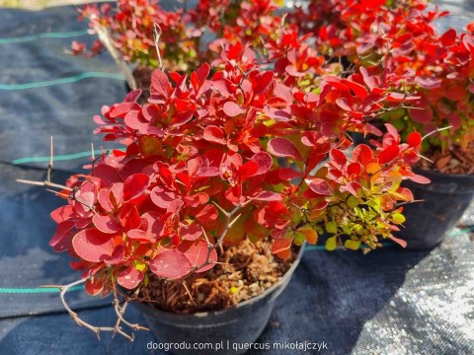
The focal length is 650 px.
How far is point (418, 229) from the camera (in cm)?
80.9
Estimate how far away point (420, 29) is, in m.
0.718
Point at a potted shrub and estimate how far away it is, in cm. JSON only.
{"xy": [231, 190], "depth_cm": 53.9}
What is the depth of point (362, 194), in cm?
54.8
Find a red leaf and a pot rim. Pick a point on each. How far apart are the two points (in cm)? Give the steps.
Red leaf: pixel (93, 245), depth ≈ 50.3 cm
Pot rim: pixel (242, 303), depth ≈ 61.5 cm
Gap in the image plane ≈ 13.3 cm
Depth gap = 61.5 - 50.3 = 11.2 cm
Distance = √(gap in the image plane² + depth gap²) = √(13.3² + 11.2²) = 17.4 cm
